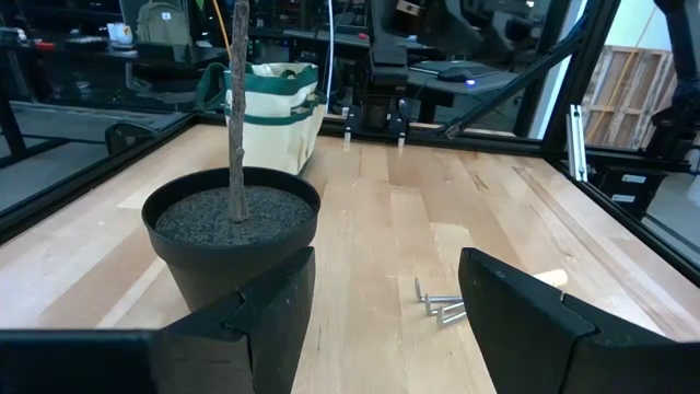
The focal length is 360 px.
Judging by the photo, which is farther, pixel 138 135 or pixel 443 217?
pixel 138 135

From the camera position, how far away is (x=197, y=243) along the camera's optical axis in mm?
234

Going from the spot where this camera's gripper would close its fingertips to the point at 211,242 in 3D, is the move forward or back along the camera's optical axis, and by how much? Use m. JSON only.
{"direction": "forward", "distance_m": 0.128}

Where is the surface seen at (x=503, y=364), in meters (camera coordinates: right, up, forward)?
(0.035, -0.038, 0.081)

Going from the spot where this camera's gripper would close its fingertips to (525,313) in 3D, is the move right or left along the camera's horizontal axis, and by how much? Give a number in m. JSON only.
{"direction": "right", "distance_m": 0.025}

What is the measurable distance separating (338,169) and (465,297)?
1.634 feet

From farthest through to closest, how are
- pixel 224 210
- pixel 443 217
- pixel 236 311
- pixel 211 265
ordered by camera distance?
1. pixel 443 217
2. pixel 224 210
3. pixel 211 265
4. pixel 236 311

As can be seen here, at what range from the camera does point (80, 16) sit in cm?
262.9

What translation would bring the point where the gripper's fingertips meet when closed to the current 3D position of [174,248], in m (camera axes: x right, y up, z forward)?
(-0.119, -0.011, 0.105)

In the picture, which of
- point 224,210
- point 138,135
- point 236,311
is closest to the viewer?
point 236,311

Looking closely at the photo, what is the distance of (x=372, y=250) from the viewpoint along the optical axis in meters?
0.40

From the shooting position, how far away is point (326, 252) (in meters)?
0.39

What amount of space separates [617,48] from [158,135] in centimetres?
376.5

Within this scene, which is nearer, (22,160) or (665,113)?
(665,113)

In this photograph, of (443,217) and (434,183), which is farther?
(434,183)

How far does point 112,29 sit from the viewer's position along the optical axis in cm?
220.5

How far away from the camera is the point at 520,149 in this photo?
737 millimetres

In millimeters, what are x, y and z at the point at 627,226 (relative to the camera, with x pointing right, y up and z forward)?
(393, -37, 503)

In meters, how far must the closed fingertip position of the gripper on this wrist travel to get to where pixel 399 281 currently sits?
0.25

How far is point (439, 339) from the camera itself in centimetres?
29.1

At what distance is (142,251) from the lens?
35.4cm

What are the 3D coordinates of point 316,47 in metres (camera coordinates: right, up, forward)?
(-0.143, 0.597, 1.380)

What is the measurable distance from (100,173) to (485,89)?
39.74 inches

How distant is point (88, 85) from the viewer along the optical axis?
3165mm

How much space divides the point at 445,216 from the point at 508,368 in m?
0.41

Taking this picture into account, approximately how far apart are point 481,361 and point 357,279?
5.15 inches

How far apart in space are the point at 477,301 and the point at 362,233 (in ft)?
1.08
